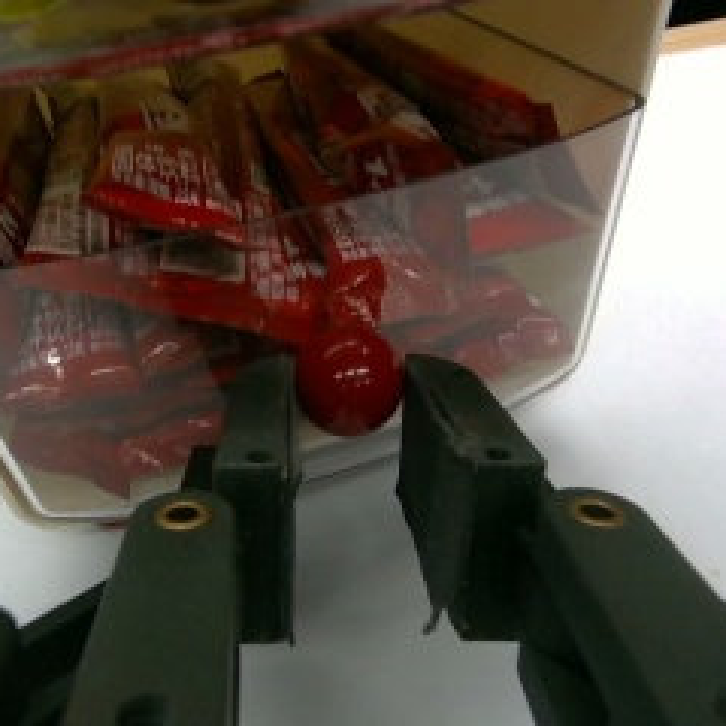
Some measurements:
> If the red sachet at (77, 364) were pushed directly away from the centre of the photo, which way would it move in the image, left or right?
left
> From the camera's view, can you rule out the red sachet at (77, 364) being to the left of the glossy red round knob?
no
